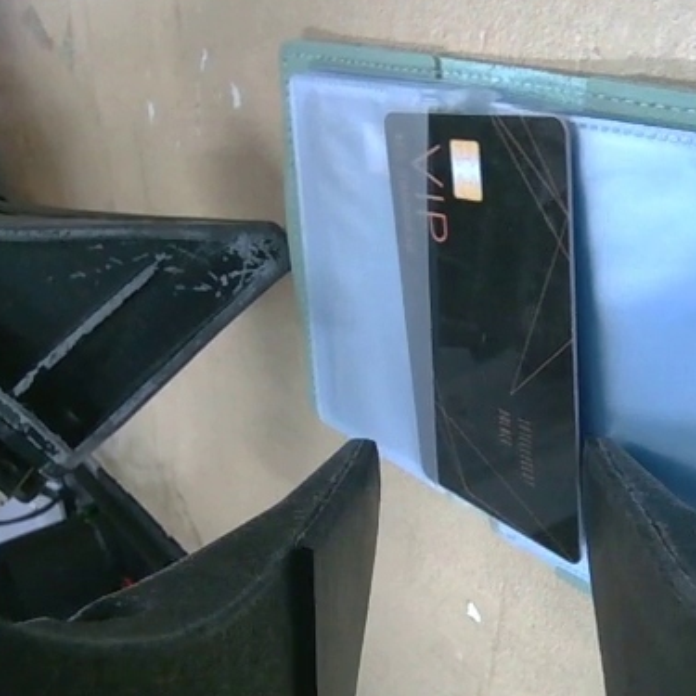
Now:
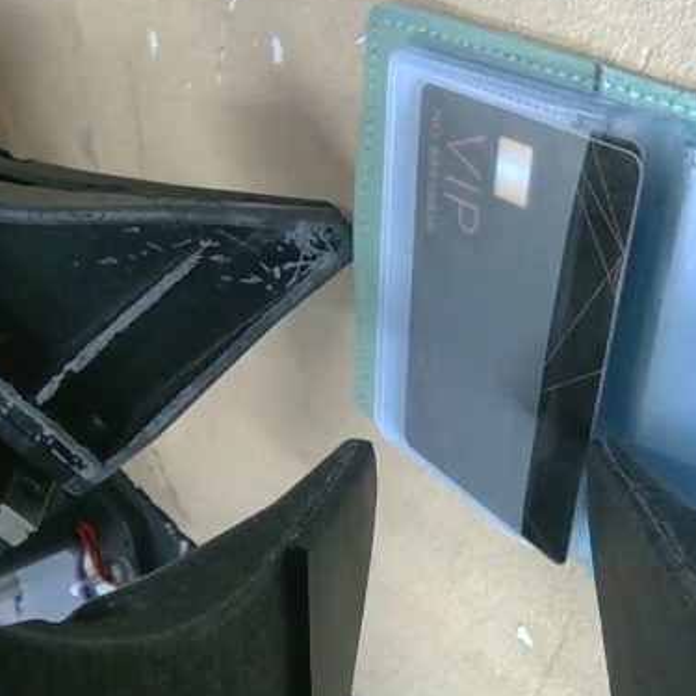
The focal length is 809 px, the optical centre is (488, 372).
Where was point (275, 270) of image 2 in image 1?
[223, 278]
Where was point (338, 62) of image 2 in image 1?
[278, 96]
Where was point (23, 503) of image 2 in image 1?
[1, 480]
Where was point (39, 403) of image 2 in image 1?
[16, 395]
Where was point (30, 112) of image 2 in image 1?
[69, 194]
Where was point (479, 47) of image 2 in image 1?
[369, 57]
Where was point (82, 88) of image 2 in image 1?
[104, 163]
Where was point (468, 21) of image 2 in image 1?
[361, 38]
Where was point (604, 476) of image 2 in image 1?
on the gripper
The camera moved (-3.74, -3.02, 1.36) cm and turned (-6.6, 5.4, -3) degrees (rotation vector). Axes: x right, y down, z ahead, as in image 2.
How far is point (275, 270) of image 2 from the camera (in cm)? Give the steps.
Same point in image 1: (223, 278)
Lens distortion: small
Without the rotation = (223, 278) rotated by (6.6, -5.4, 3) degrees = (137, 160)
Parallax in x = 137 - 275 = -138 px
Pixels from centre = 137 - 488 = -351 px
Depth = (focal length · move right - pixels from centre · move ahead) / parallax = (809 · (-3.74) - (-351) · 1.36) / (-138) = (-3025.66 - (-477.36)) / (-138) = -2548.3 / (-138) = 18.5 cm
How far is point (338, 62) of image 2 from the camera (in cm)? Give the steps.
Same point in image 1: (278, 96)
Lens distortion: small
Without the rotation = (278, 96) rotated by (6.6, -5.4, 3) degrees = (200, -37)
Parallax in x = 200 - 338 = -138 px
Pixels from centre = 200 - 488 = -288 px
Depth = (focal length · move right - pixels from centre · move ahead) / parallax = (809 · (-3.74) - (-288) · 1.36) / (-138) = (-3025.66 - (-391.68)) / (-138) = -2633.98 / (-138) = 19.1 cm
